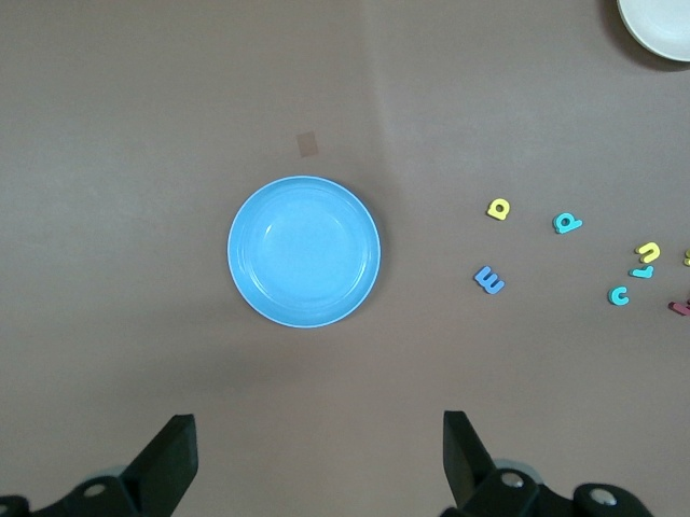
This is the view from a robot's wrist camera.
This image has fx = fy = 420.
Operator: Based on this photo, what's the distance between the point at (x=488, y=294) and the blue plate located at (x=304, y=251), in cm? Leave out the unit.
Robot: 25.6
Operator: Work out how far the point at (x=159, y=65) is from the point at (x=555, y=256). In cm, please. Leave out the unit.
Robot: 58.0
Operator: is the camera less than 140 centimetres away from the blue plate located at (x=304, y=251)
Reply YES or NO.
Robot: YES
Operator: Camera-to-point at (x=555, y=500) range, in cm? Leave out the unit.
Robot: 10.4
